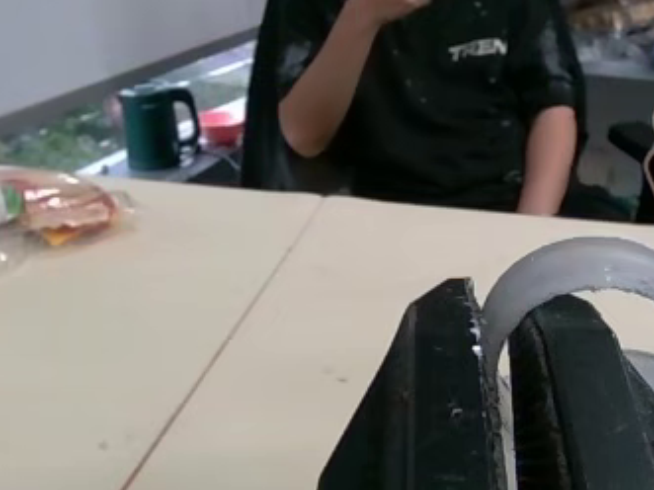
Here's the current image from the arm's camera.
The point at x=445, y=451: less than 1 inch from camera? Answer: no
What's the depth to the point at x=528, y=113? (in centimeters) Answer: It's 113.1 centimeters away.
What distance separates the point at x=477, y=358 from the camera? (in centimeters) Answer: 7.5 centimeters, roughly.
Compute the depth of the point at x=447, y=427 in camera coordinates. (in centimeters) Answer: Maybe 6.7 centimeters.
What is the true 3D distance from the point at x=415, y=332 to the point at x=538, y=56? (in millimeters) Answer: 1121 millimeters or so.
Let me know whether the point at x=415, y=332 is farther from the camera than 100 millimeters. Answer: no
